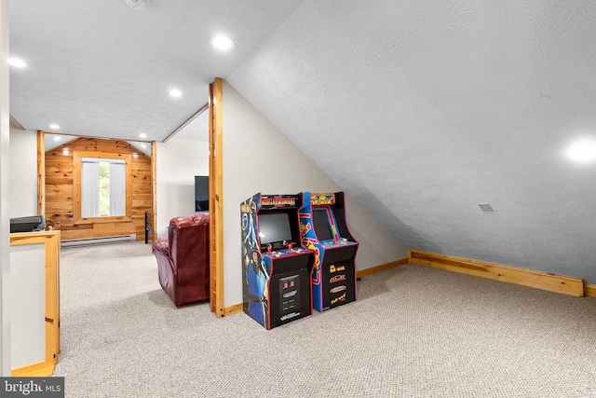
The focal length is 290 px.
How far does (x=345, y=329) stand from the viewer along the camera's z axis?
96.5 inches

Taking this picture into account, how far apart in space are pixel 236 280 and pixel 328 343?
1.14 meters

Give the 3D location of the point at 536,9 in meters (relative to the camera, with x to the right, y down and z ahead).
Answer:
(1.11, -0.88, 1.32)

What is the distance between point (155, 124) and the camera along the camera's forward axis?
4.64 metres

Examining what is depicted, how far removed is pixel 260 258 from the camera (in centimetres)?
256

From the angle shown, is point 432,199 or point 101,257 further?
point 101,257

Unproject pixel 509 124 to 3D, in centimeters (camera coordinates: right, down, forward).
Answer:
(140, -49, 189)

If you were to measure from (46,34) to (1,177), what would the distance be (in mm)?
1907

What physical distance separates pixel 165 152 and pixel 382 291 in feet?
16.8

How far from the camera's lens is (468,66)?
1691mm

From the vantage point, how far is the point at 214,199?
9.27ft

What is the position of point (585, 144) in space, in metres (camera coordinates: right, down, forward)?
(1.78, -0.34, 1.77)

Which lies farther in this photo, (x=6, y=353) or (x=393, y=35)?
(x=393, y=35)

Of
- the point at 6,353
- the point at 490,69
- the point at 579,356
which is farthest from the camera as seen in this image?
the point at 579,356

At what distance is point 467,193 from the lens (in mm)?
2721

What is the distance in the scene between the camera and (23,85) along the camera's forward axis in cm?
304

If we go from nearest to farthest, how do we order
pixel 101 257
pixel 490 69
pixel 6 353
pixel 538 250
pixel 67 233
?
1. pixel 6 353
2. pixel 490 69
3. pixel 538 250
4. pixel 101 257
5. pixel 67 233

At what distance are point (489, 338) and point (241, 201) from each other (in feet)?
8.09

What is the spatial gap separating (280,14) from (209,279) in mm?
2506

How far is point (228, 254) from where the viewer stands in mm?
2865

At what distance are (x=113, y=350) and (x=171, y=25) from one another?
95.4 inches

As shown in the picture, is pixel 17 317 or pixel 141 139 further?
pixel 141 139

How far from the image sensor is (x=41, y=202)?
5.21m
